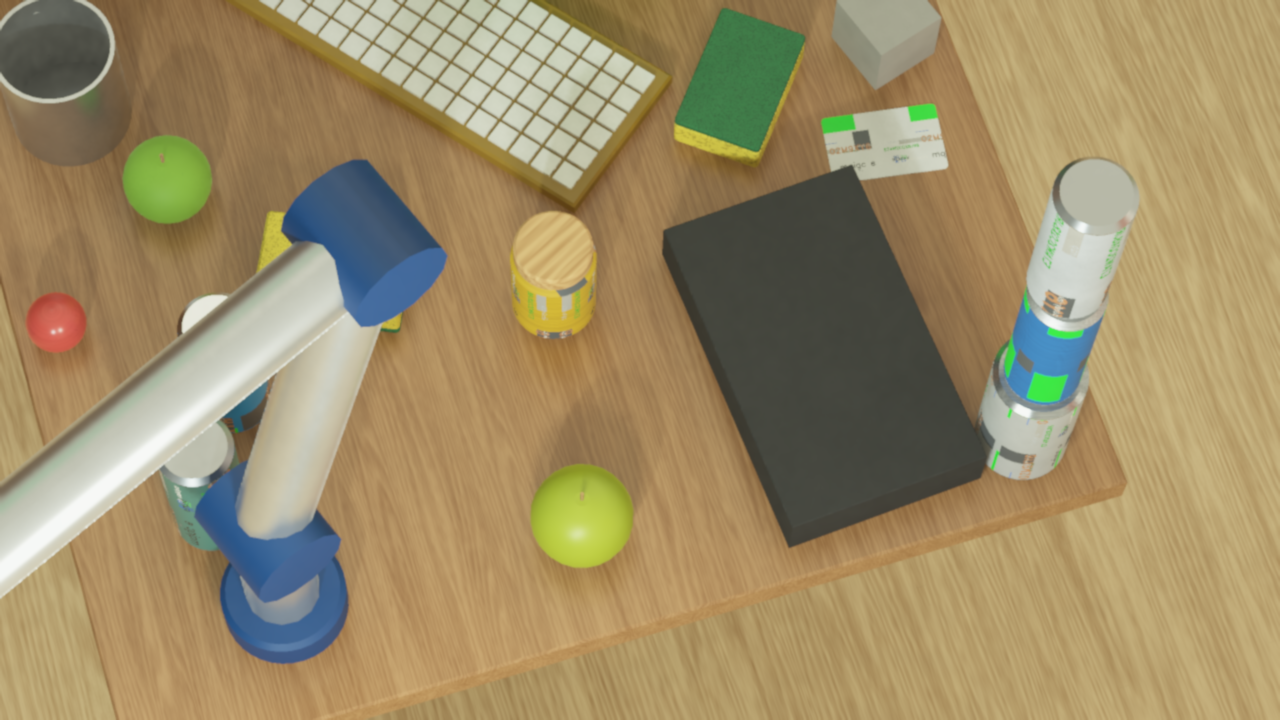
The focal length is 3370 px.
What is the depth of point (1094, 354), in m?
3.416
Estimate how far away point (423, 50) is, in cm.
248.9
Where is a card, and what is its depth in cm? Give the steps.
Location: (886, 142)
Edges: (827, 151), (941, 135)
Span in the image = √((941 - 827)² + (151 - 135)²) = 115 px
Real span ≈ 8.5 cm
Depth = focal length × real span / span in the image = 3370 × 8.5 / 115 = 249.1 cm
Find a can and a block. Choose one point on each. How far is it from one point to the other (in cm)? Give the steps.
Can: pixel (1049, 352), depth ≈ 218.8 cm
Block: pixel (885, 35), depth ≈ 245.8 cm
Offset across the image ≈ 24.8 cm
Depth offset = 245.8 - 218.8 = 27.0 cm
Total distance = √(offset across the image² + depth offset²) = √(24.8² + 27.0²) = 36.7 cm
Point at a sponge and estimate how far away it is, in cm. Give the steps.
Location: (739, 87)
Edges: (712, 152), (765, 22)
Span in the image = √((765 - 712)² + (152 - 22)²) = 140 px
Real span ≈ 10.7 cm
Depth = focal length × real span / span in the image = 3370 × 10.7 / 140 = 257.6 cm
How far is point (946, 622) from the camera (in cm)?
330.2
